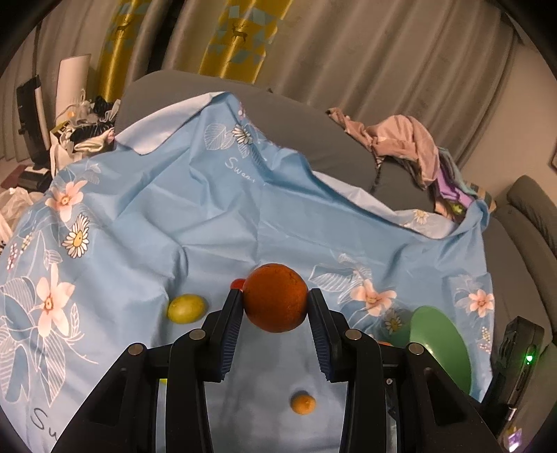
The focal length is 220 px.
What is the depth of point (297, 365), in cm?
23.5
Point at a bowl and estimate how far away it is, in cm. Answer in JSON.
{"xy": [439, 345], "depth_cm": 28.8}
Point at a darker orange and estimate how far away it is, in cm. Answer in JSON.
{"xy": [275, 298], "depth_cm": 11.0}
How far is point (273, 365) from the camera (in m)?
0.227
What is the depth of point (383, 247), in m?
0.497
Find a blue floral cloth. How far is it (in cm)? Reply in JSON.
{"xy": [195, 209], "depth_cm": 35.2}
